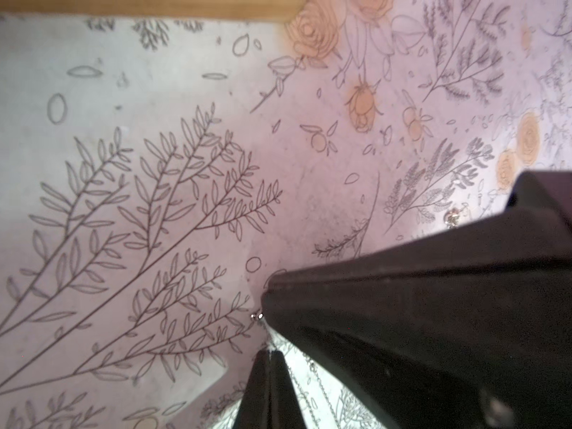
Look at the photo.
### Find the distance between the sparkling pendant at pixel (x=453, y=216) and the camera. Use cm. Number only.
15.6

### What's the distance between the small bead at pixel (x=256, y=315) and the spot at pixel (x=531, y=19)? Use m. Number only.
0.280

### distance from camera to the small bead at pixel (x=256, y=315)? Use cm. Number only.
9.2

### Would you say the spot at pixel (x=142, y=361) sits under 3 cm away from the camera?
no

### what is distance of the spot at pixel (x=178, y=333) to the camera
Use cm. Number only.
7.8

